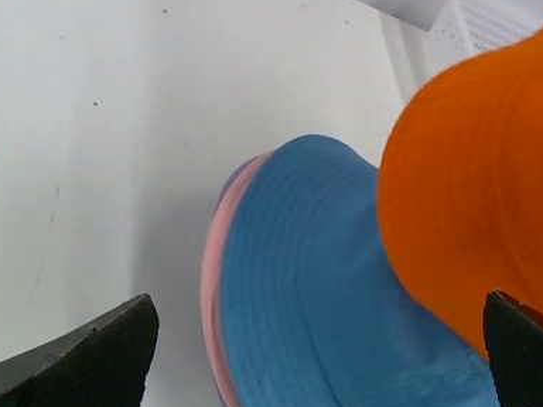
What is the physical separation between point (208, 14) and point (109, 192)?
0.258 metres

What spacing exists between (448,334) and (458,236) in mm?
72

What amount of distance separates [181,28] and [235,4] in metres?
0.091

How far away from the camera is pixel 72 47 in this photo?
0.514 metres

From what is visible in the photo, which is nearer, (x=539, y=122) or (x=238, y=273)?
(x=539, y=122)

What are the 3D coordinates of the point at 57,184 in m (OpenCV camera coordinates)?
(-0.165, -0.014, 0.447)

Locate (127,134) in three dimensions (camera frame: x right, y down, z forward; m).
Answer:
(-0.124, -0.059, 0.500)

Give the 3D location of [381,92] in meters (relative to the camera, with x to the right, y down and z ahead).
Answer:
(0.145, -0.145, 0.725)

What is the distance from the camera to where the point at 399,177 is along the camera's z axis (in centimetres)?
23.4

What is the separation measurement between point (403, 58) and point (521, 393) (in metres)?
0.733

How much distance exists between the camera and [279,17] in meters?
0.683

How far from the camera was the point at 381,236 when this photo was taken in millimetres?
250

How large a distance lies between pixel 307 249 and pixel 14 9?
36.1cm

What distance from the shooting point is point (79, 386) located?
0.104 metres

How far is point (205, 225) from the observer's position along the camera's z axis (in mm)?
498

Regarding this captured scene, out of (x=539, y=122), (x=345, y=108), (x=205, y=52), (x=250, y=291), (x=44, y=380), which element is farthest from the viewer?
(x=345, y=108)

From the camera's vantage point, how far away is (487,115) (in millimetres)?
199

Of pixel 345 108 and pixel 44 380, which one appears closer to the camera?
pixel 44 380

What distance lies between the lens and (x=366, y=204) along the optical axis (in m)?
0.299

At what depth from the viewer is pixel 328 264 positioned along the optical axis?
29.3 centimetres

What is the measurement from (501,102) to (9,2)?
453 mm

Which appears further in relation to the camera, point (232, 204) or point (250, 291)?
point (232, 204)

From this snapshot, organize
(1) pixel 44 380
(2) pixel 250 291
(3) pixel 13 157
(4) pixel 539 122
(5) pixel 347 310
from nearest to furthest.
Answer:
(1) pixel 44 380
(4) pixel 539 122
(5) pixel 347 310
(2) pixel 250 291
(3) pixel 13 157
